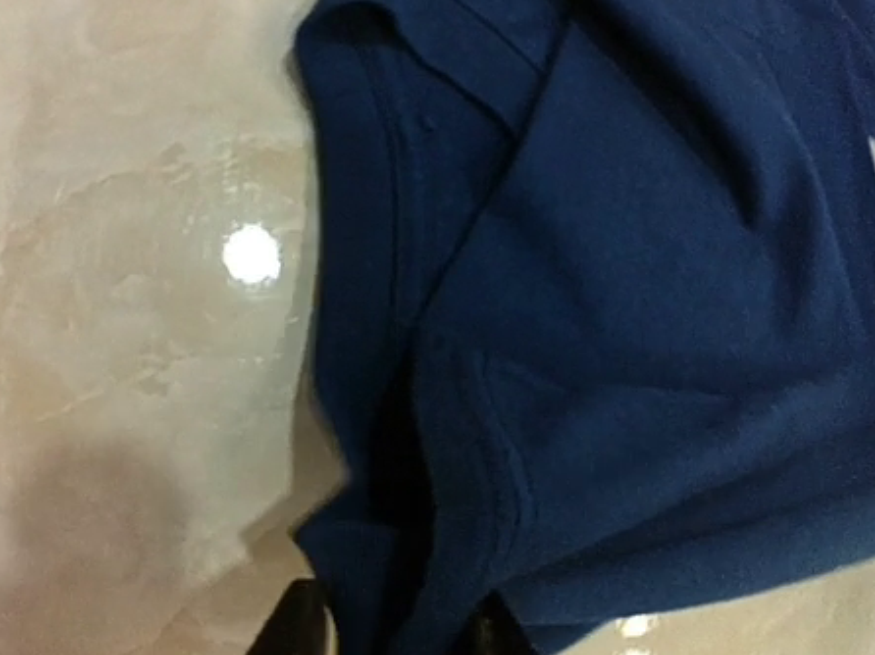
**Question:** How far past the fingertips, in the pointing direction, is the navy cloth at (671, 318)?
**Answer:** 0.092 metres

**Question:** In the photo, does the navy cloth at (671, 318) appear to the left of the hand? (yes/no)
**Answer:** no

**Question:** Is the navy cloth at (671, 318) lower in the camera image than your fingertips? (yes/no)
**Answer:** no

